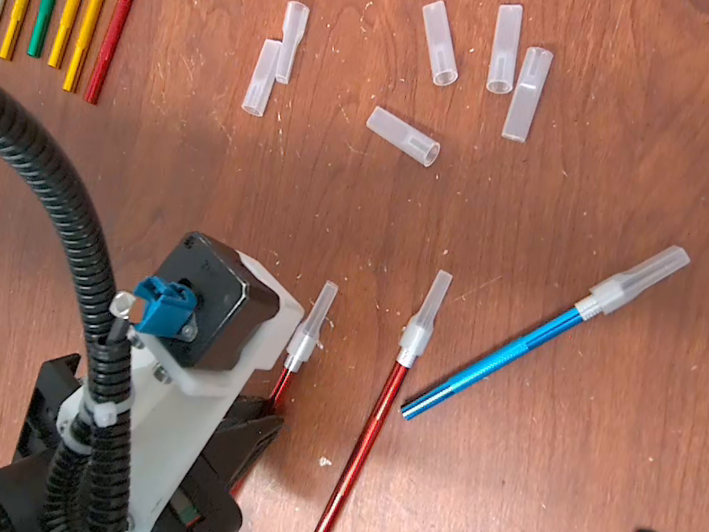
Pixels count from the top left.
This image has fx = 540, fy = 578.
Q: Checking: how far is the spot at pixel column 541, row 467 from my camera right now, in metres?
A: 0.249
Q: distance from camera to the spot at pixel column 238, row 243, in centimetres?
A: 30.9
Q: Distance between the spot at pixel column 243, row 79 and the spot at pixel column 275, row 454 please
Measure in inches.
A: 7.8
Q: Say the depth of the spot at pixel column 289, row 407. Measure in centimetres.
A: 29.0
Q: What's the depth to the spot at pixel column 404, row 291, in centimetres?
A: 27.7
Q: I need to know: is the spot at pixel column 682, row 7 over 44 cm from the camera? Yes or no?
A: No.
